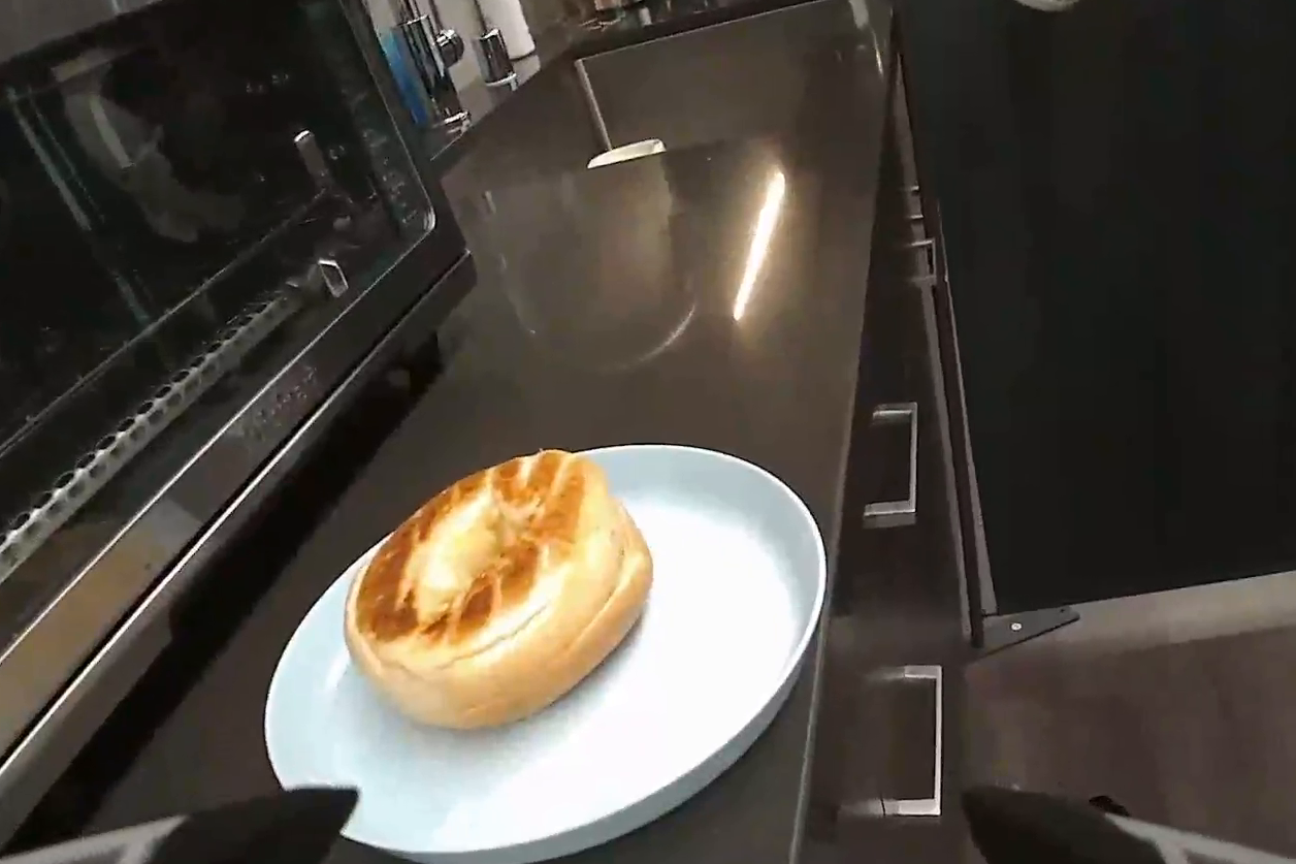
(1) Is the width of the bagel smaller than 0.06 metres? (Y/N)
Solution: N.
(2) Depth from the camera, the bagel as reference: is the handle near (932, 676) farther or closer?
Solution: farther
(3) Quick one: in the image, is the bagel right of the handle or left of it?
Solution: left
